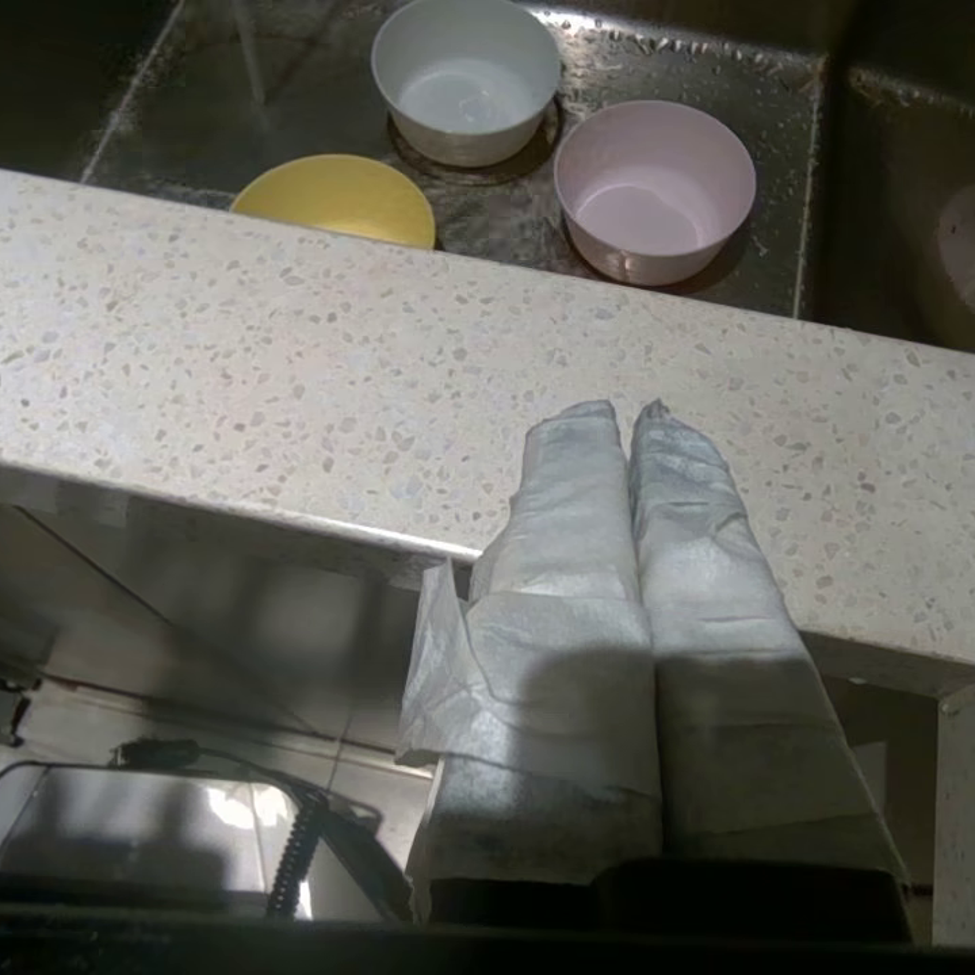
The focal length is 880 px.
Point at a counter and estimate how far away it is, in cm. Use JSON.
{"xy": [206, 352], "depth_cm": 26.3}
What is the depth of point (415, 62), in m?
0.61
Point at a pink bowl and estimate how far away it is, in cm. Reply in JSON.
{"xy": [654, 190], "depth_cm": 56.6}
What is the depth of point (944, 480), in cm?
25.4
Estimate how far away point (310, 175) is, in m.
0.53
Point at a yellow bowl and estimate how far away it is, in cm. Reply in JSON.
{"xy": [335, 198], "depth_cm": 52.4}
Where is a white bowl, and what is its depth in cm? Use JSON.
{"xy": [465, 79], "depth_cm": 61.3}
